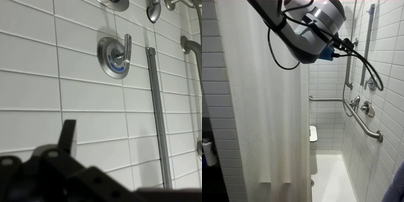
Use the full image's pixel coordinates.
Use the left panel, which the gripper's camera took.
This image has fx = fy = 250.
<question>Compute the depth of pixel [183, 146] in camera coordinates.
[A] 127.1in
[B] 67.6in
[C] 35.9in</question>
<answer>C</answer>
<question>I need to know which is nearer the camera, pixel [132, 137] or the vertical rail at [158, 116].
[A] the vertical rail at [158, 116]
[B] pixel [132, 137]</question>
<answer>B</answer>
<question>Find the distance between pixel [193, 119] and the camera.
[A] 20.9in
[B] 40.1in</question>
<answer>B</answer>
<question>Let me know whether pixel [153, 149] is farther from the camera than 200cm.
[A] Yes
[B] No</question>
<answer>B</answer>
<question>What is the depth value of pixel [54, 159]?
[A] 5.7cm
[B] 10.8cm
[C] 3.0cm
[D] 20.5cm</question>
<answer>B</answer>
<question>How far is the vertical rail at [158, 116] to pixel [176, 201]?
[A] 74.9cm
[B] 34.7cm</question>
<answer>A</answer>
